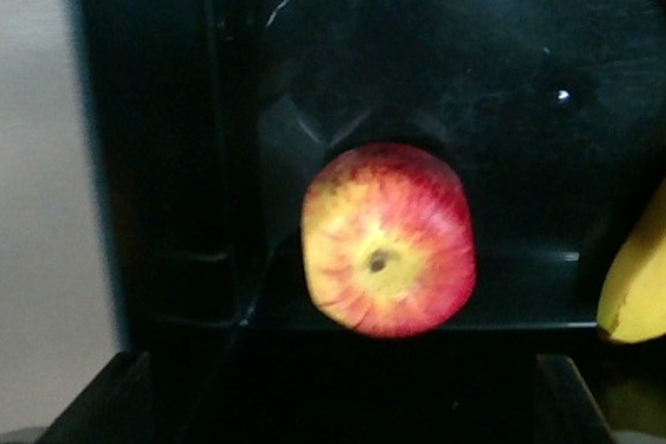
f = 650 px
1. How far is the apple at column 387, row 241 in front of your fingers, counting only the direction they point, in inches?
2.6 inches
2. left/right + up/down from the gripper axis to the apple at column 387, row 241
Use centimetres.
1.2 centimetres to the right, 2.2 centimetres up
